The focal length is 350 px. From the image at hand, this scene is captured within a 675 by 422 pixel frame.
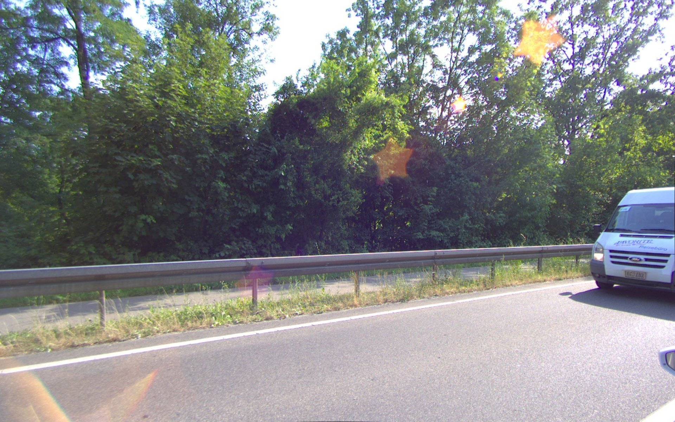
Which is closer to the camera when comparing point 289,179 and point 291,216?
point 289,179

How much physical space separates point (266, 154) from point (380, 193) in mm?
5641

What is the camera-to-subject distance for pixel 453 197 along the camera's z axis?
1377 cm

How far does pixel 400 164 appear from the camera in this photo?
50.6ft

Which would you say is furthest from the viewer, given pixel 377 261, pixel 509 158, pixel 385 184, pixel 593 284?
pixel 509 158

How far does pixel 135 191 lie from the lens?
757 cm

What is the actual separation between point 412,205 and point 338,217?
4.93 m

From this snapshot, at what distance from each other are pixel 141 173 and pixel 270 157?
10.6ft

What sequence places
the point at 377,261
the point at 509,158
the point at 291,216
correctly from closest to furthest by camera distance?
1. the point at 377,261
2. the point at 291,216
3. the point at 509,158

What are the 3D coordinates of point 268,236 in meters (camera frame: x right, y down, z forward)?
(-1.97, 0.61, 9.44)

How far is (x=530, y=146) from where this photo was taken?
14.8 m

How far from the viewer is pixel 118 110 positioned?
8598 mm

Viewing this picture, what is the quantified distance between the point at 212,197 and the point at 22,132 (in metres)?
8.87

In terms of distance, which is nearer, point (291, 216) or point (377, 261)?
point (377, 261)

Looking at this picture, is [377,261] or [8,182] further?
[8,182]

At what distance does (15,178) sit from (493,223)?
21094 millimetres

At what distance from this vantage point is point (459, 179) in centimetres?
1320

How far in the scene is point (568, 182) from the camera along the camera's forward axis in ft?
56.6

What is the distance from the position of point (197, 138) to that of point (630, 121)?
70.1ft

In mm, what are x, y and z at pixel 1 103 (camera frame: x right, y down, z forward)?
(-17589, -5473, 17968)

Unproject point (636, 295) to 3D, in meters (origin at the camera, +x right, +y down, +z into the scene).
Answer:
(5.78, 1.53, 6.74)

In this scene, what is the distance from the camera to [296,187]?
367 inches

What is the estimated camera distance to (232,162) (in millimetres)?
8935
